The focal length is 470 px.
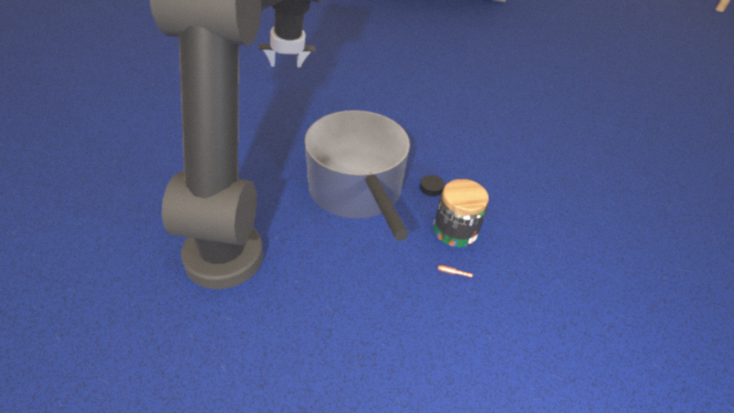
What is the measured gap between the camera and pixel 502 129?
115.1cm

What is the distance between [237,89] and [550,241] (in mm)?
628

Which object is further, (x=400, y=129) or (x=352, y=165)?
(x=352, y=165)

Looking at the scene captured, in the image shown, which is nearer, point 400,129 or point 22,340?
point 22,340

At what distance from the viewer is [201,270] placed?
76.4 cm

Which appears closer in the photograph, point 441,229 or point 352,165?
point 441,229

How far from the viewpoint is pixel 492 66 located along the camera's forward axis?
4.502 ft

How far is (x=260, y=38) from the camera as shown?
1415mm

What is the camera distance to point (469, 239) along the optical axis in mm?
860

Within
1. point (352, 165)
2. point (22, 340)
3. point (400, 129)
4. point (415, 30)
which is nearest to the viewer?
point (22, 340)

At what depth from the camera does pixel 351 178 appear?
837 mm

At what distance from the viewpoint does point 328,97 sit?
1.210 m

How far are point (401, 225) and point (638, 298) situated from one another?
0.452 metres

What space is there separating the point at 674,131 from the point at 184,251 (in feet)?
3.887

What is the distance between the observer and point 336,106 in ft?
3.880

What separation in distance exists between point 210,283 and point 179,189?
169 millimetres

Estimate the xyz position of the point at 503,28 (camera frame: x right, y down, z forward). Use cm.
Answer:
(45.3, -59.1, 156.1)

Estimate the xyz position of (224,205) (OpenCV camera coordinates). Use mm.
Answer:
(-207, -2, 686)

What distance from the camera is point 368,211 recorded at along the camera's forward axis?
2.971ft

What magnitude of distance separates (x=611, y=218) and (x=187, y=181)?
807 mm

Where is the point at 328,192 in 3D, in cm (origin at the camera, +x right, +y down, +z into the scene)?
(-7.3, -2.7, 88.3)

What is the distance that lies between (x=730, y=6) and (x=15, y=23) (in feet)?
8.165

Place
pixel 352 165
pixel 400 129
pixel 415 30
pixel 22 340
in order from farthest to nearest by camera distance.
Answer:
1. pixel 415 30
2. pixel 352 165
3. pixel 400 129
4. pixel 22 340
